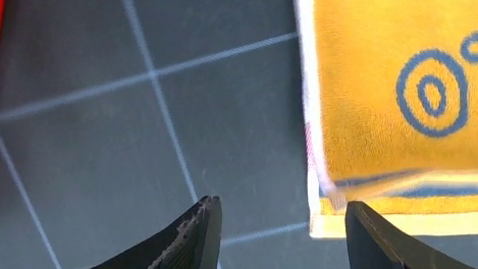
gripper to the towel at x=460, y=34: go left or go right? Tell me briefly.
Confirmed: right.
how far forward along the tool axis is the towel relative to the finger tips
(in millimetres) Tell me briefly.
The towel: 100 millimetres.
